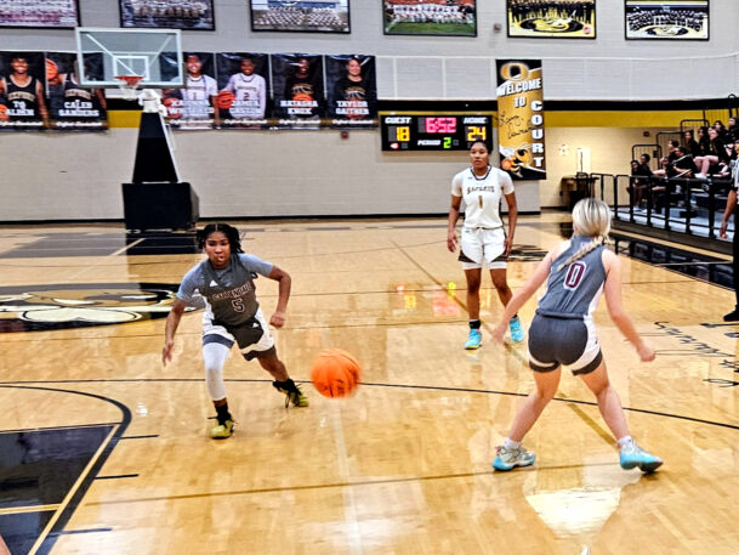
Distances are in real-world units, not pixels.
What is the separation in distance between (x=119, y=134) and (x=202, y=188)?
2590mm

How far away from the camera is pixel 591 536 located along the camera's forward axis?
12.5 ft

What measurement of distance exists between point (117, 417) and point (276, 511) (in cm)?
211

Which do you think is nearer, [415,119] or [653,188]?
[653,188]

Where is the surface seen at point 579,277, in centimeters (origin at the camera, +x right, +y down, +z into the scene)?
(97, 0, 425)

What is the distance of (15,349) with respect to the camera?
323 inches

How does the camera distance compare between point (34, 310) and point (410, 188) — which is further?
point (410, 188)

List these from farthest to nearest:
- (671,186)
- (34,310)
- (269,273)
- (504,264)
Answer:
(671,186) > (34,310) > (504,264) > (269,273)

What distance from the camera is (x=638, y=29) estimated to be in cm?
2599

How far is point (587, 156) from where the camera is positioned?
86.7ft

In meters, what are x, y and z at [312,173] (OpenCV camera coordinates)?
(-1.57, -2.87, 25.11)

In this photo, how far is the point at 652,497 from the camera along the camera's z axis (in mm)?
4226

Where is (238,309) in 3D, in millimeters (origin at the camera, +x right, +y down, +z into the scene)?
(-796, 191, 5534)

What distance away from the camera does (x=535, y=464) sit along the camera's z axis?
15.5 ft

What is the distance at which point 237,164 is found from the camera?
24.8 meters

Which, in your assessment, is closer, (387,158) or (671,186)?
(671,186)

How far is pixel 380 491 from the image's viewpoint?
14.5 feet

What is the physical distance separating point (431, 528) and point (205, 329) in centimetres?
223

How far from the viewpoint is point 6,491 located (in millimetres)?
4499

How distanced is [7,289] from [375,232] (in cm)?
1014

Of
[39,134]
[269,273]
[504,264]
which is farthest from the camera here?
[39,134]

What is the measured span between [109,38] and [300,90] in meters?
5.53

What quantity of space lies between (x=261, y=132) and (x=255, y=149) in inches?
19.7
